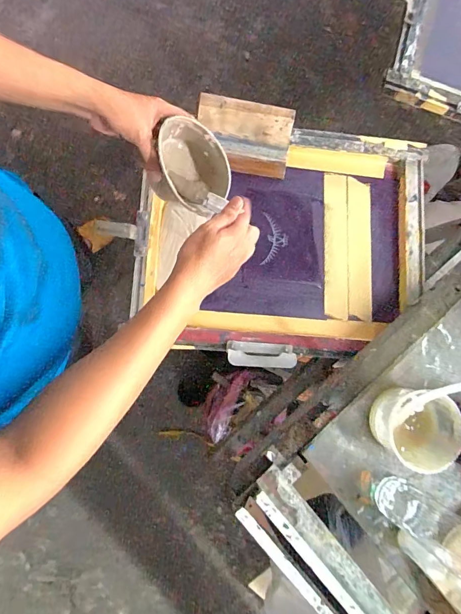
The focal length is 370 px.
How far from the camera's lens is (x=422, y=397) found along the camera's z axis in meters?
0.536

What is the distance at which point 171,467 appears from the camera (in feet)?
4.228

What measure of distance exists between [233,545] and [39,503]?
121.8 cm

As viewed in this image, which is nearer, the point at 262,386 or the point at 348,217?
the point at 348,217

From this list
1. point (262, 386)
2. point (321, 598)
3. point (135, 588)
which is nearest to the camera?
point (321, 598)

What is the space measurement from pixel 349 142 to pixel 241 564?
1.349 m

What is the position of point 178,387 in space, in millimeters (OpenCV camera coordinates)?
(-173, 270, 1238)

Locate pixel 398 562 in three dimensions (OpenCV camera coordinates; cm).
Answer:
(26.5, 40.2, 59.4)

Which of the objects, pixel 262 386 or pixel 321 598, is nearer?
pixel 321 598

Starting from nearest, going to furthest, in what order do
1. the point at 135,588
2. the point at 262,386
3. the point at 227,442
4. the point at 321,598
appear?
the point at 321,598 → the point at 227,442 → the point at 262,386 → the point at 135,588

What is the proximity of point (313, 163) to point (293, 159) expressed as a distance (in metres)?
0.042

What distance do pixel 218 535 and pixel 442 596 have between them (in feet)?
2.972

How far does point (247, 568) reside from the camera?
1.286m

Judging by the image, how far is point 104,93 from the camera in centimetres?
43.5

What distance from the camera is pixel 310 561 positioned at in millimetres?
530

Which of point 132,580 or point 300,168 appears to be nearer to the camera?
point 300,168

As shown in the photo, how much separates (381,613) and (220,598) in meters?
0.929

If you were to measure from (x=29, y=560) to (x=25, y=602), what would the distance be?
0.124 meters

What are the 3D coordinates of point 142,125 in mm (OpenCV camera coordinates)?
(-112, -230, 464)

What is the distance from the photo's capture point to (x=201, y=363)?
1.186 meters

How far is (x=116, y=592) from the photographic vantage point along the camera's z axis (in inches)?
49.53

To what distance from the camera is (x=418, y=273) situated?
72.7 centimetres

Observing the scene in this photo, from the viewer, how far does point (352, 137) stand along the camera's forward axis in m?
0.731
